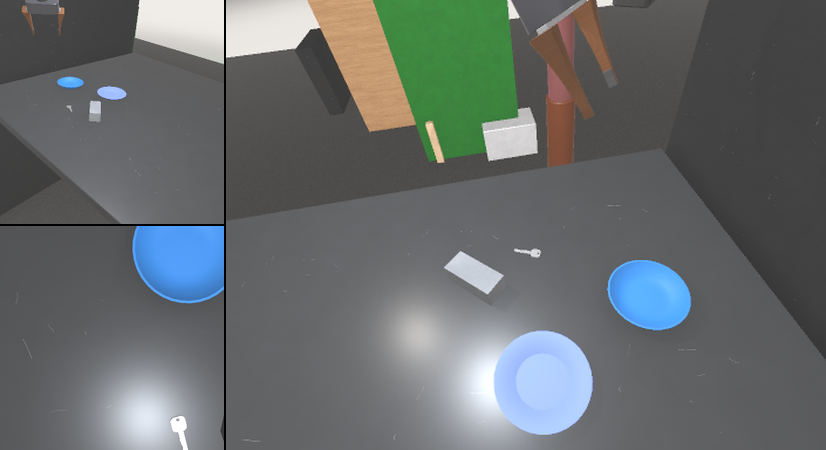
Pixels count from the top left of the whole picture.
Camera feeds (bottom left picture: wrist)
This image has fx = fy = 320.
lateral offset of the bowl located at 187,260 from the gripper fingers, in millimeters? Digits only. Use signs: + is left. -90
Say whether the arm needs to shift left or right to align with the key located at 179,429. right
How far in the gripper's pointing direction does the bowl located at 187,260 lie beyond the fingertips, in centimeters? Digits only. 30.8
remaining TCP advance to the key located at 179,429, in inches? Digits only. 7.8
